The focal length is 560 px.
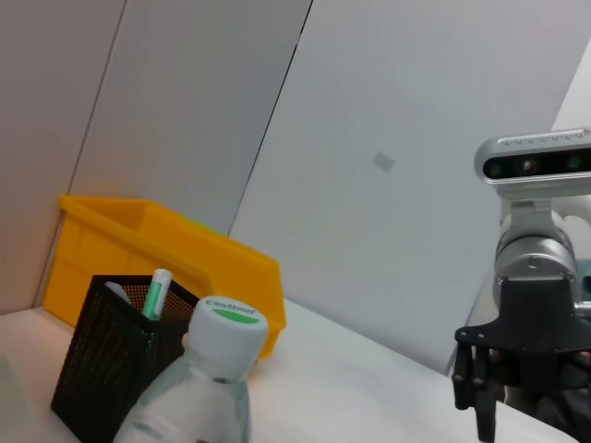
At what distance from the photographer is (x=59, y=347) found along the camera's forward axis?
51.2cm

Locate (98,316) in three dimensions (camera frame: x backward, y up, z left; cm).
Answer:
(-39.9, -6.5, 13.4)

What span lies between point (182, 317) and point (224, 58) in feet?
1.270

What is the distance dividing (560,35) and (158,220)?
0.593 metres

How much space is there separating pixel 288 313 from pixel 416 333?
19.8 centimetres

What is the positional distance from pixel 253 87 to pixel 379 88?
0.194 m

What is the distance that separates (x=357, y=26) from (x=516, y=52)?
0.232 meters

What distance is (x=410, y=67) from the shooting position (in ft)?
2.756

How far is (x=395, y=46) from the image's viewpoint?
84.6cm

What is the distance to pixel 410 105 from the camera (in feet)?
2.766

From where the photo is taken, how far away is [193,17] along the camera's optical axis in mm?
622

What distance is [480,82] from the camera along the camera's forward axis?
0.810 metres

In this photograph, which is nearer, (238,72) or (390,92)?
(238,72)

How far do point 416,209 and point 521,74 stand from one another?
0.235 metres

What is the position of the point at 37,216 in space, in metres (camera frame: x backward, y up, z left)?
(-0.524, 0.007, 0.233)

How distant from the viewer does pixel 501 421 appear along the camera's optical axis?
2.398ft

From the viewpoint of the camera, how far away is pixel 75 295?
551 mm

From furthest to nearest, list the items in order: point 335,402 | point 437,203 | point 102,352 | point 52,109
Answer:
point 437,203
point 335,402
point 52,109
point 102,352

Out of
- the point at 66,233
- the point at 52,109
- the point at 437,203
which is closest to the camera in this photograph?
the point at 52,109

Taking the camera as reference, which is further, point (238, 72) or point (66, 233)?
point (238, 72)

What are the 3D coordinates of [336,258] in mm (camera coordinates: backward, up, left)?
(-895, -55, -75)

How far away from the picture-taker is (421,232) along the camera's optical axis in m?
0.850

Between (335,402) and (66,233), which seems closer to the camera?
(66,233)
